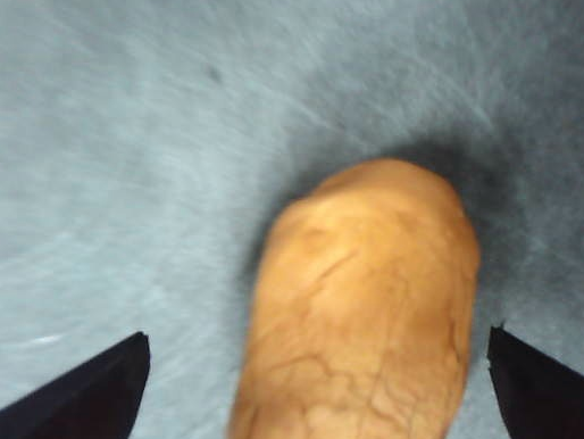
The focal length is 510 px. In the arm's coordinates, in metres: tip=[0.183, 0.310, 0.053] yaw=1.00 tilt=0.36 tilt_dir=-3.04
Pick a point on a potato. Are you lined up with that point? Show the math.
Potato: at (359, 334)
Going straight down, the gripper lands at: (321, 347)
Offset right in the image ≈ 0.012 m
Offset up in the image ≈ 0.010 m
Image right, in the arm's axes = (cos(yaw), sin(yaw)) = (cos(1.00), sin(1.00)) = (0.540, 0.841)
Image up, in the arm's axes = (-sin(yaw), cos(yaw)) = (-0.841, 0.540)
Move = offset right × image right + offset up × image up = 0.012 × (0.540, 0.841) + 0.010 × (-0.841, 0.540) = (-0.002, 0.015) m
Target = tip + move = (0.183, 0.310) + (-0.002, 0.015) = (0.181, 0.325) m
Distance to move = √((-0.002)² + 0.015²) = 0.015 m
Lined up (within 0.02 m)? 0.015 < 0.02, so yes
